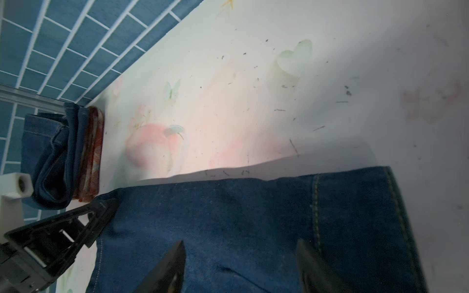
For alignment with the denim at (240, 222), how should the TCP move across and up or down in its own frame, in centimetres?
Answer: 0.3 cm right, 2.3 cm down
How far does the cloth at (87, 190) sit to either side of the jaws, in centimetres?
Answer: 34.2 cm left
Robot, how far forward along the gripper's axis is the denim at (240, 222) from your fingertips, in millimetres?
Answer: 38 mm
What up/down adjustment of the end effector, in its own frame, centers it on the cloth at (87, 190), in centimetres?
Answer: 15.3 cm down
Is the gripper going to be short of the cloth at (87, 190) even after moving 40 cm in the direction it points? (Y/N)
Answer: N
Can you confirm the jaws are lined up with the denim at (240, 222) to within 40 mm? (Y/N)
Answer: Y
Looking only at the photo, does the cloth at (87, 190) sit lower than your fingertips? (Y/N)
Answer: N
